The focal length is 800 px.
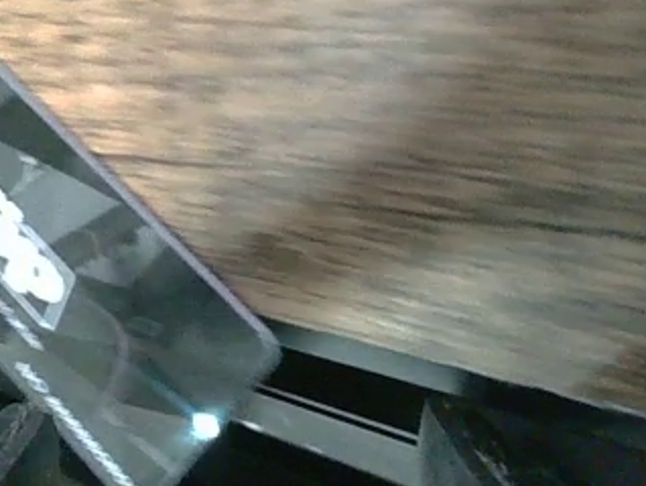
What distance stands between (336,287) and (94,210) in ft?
0.111

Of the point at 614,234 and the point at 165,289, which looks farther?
the point at 165,289

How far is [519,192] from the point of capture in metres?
0.064

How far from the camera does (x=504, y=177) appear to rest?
0.209ft

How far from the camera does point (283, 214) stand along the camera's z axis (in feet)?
0.257

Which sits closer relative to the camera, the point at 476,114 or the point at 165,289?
the point at 476,114

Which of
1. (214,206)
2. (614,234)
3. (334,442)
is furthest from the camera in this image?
(334,442)

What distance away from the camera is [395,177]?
0.227 feet

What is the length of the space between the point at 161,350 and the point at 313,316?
0.027m

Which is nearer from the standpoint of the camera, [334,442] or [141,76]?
[141,76]

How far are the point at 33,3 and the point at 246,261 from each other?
0.122ft

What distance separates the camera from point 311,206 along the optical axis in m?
0.076

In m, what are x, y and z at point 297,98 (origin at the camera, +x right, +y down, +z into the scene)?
(-0.002, -0.013, 0.071)

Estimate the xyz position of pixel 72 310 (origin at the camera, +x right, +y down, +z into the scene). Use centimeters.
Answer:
(-3.5, 0.9, 10.7)

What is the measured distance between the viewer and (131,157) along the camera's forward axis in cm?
8.6

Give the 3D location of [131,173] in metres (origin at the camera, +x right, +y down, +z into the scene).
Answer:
(-0.022, -0.008, 0.088)

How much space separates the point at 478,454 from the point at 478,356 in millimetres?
15

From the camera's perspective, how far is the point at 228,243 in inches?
3.32

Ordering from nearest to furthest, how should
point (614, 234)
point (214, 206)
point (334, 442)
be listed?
point (614, 234) < point (214, 206) < point (334, 442)

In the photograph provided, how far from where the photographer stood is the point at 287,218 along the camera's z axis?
3.08 inches

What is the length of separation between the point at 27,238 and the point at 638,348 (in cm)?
7.7

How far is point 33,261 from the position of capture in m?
0.107
